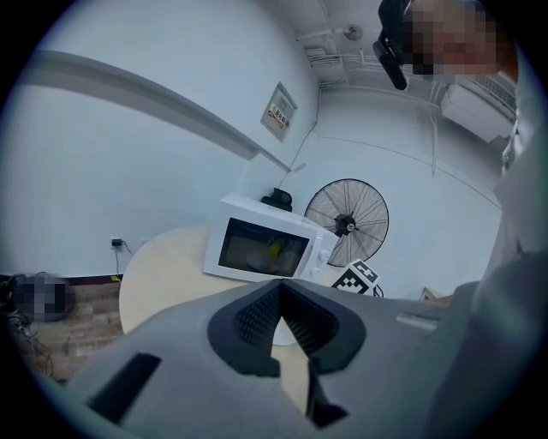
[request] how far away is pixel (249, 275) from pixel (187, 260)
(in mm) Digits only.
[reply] 234
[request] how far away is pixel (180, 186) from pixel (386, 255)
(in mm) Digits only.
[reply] 2193
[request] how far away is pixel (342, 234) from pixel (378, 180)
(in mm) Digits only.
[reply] 891
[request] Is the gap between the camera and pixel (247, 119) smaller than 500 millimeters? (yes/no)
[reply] no
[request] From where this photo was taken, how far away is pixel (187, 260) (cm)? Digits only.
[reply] 40.4
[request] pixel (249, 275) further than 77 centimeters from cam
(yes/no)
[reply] no
